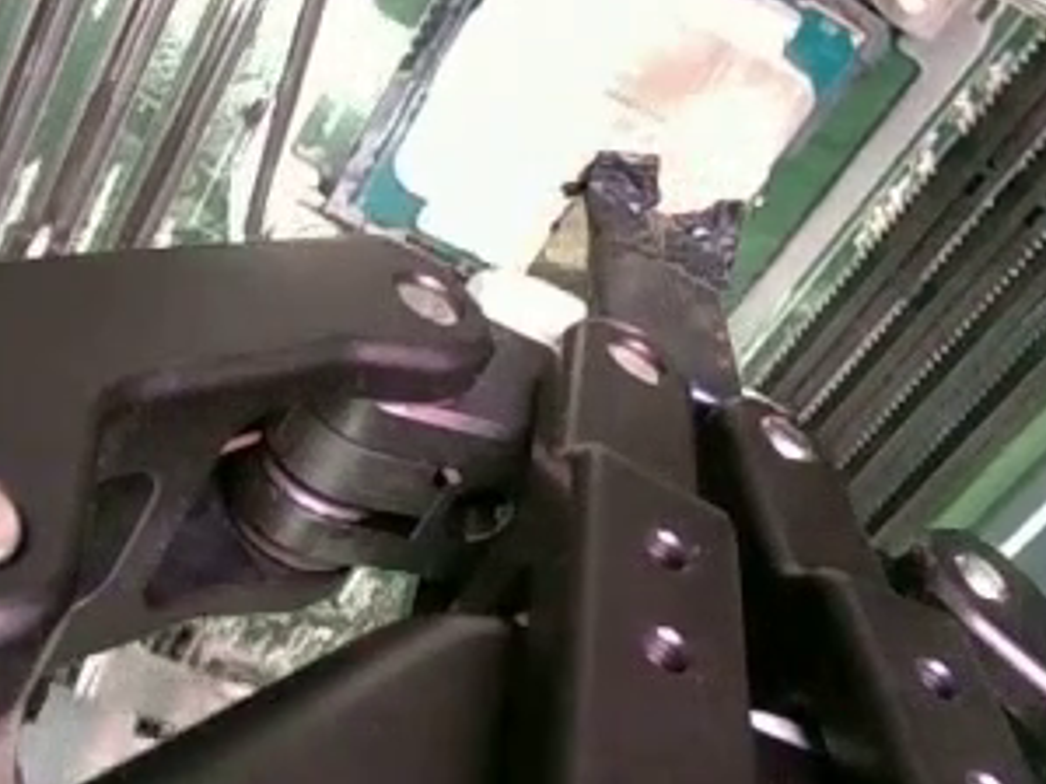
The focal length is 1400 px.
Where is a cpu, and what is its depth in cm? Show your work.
Position in the image: (571, 92)
Edge pixels: (459, 32), (726, 199)
Size in the image = √((726 - 459)² + (199 - 32)²) = 315 px
Actual size ≈ 4.1 cm
Depth = focal length × actual size / size in the image = 1400 × 4.1 / 315 = 18.2 cm
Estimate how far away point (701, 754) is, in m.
0.075
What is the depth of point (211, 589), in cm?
10.5
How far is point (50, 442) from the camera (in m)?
0.079
